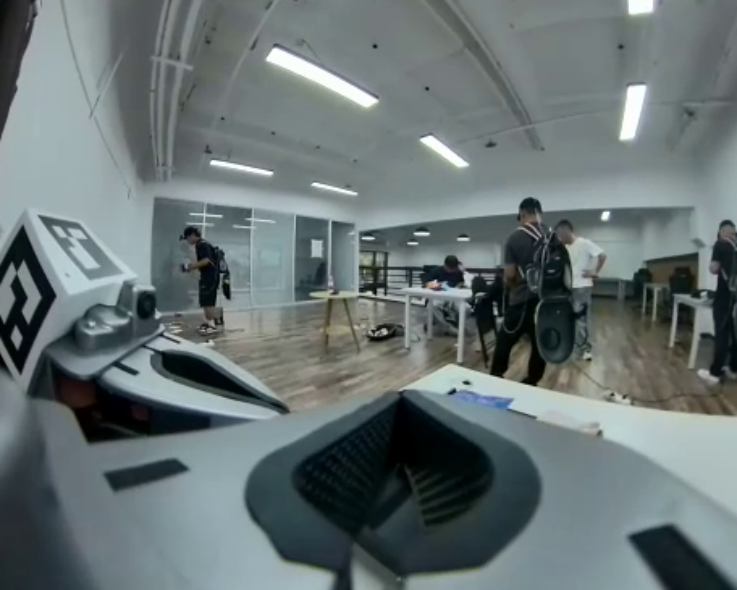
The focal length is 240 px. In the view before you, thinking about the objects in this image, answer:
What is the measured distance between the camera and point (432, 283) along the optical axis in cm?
298.2

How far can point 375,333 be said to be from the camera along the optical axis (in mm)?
3333

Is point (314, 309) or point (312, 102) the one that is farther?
point (314, 309)

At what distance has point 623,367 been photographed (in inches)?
67.20

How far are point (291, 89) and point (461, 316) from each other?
3639 mm

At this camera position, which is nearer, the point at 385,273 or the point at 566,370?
the point at 566,370

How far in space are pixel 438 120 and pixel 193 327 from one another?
5.018 m

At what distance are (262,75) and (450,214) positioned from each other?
4071 millimetres

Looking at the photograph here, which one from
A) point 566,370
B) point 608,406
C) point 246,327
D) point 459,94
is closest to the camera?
point 608,406

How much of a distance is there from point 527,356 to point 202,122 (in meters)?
5.900

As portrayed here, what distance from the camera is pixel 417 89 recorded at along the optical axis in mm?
2548

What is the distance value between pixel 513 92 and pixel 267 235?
204.84 inches

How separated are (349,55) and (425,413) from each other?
3351mm

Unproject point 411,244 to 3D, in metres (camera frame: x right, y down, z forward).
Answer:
(1.003, -1.184, 5.620)

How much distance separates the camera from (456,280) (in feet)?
10.489

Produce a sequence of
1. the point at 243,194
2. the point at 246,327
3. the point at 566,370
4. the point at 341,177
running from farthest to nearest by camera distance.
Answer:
1. the point at 341,177
2. the point at 243,194
3. the point at 246,327
4. the point at 566,370

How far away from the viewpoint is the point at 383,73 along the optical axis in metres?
2.304

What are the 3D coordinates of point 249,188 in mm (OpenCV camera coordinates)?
(-2668, -2272, 4902)

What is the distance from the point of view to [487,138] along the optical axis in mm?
3321

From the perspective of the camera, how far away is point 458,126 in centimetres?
326.5

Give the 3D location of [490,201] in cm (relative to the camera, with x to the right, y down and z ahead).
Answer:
(235.2, -181.7, 414.6)

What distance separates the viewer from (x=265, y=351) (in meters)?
2.856

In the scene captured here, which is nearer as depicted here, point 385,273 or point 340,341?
point 340,341
